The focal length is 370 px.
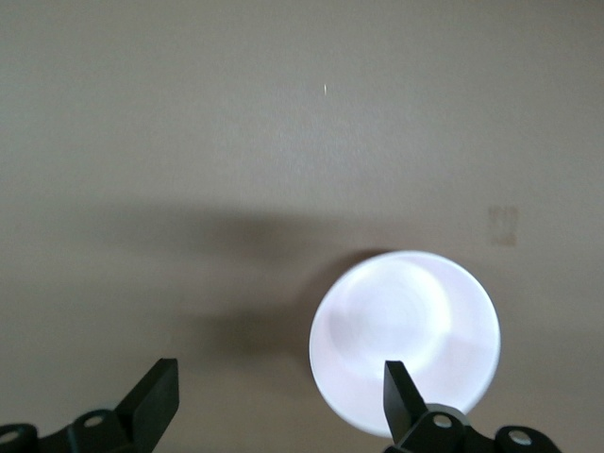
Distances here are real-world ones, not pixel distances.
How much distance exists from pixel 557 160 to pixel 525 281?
89mm

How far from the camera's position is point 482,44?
24.4 cm

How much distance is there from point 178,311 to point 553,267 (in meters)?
0.275

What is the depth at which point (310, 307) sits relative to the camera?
264mm

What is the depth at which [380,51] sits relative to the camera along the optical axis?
0.242 metres

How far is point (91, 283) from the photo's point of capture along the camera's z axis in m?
0.254

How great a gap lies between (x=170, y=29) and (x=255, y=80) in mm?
62

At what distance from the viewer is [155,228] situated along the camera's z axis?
25.1 centimetres

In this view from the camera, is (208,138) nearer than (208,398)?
Yes

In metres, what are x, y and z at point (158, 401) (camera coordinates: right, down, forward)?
(-0.053, 0.062, 0.131)

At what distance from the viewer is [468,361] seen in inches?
9.82

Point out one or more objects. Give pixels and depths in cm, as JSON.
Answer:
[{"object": "pink bowl", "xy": [406, 330], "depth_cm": 26.8}]

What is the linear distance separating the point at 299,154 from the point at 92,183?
0.464 feet

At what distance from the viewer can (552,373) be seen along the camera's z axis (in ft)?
0.913

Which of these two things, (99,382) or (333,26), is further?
(99,382)

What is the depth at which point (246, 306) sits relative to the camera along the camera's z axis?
0.856ft

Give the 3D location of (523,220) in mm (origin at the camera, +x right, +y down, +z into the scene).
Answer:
(157, -7, 262)
